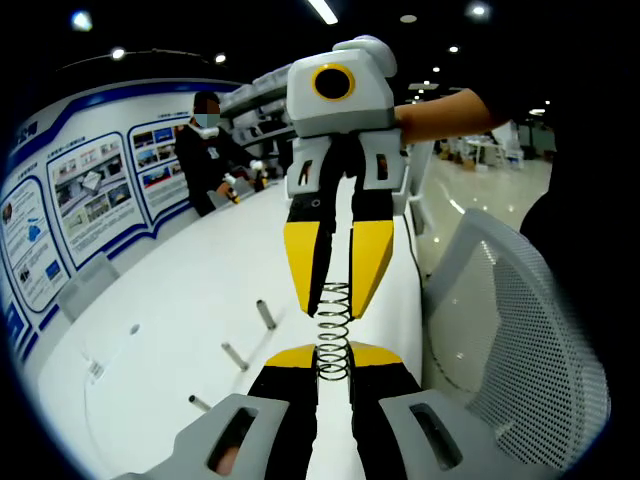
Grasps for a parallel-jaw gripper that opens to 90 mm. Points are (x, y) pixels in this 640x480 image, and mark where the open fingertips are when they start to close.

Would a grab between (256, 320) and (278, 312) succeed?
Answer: Yes

